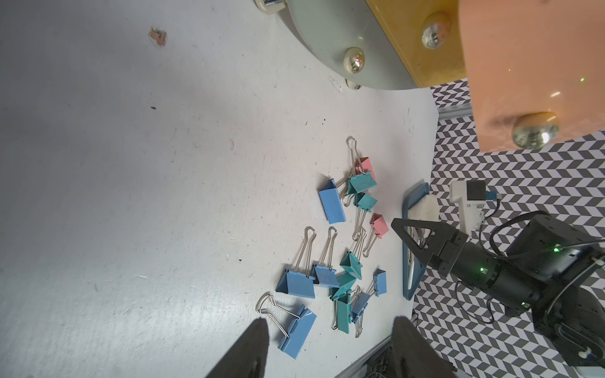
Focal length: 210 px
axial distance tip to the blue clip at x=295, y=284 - 4.8in.
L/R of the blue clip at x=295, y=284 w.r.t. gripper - Left.
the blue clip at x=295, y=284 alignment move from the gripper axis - Left: 1.1in / down: 4.3in.
